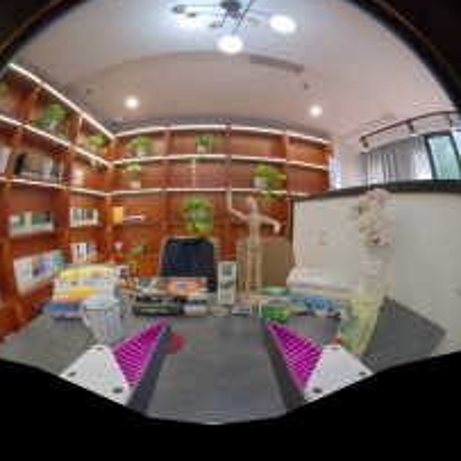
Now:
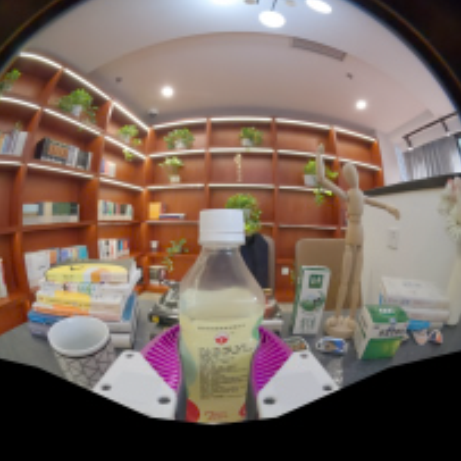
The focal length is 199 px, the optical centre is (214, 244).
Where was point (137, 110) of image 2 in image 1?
[103, 119]
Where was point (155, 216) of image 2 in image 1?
[119, 220]
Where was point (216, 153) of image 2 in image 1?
[174, 159]
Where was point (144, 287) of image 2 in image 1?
hidden
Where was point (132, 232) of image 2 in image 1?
[99, 235]
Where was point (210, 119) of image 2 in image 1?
[169, 127]
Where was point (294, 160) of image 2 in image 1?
[246, 164]
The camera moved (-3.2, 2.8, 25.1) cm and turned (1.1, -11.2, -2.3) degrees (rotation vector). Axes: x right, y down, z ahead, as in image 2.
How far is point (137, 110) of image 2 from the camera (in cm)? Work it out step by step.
In image 1: (103, 119)
Lens distortion: too large to triangulate
Depth by eye ~ 193.3 cm
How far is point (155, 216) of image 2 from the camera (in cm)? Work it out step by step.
In image 1: (119, 220)
Lens distortion: too large to triangulate
Depth by eye ~ 244.1 cm
